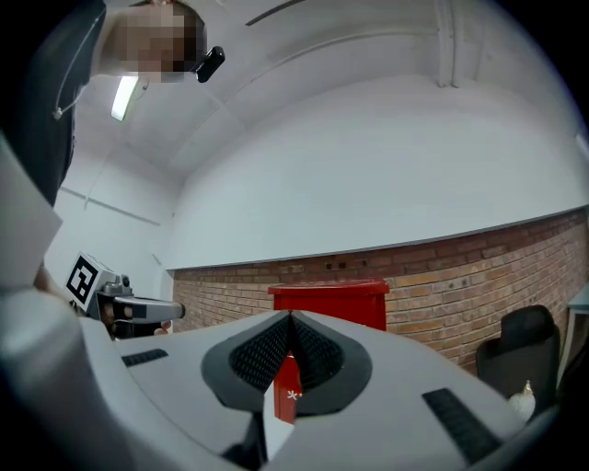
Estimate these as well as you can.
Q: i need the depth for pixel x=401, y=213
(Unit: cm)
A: 56.1
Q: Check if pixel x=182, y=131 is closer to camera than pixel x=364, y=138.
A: Nope.
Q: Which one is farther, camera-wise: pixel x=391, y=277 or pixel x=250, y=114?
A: pixel x=250, y=114
